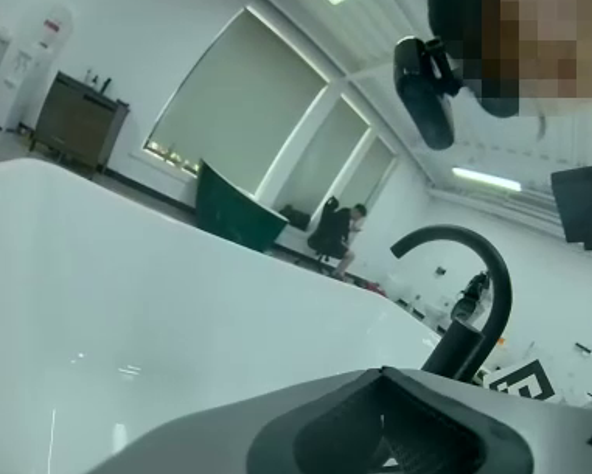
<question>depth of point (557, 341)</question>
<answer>2.0 metres.</answer>
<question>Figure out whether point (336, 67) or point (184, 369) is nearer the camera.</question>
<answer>Point (184, 369).</answer>
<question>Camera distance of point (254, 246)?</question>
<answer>3.2 metres.</answer>
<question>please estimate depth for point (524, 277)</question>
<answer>2.7 metres.</answer>
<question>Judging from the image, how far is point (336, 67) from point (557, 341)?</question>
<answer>5.8 metres.</answer>
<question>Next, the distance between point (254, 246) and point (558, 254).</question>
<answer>4.9 metres.</answer>
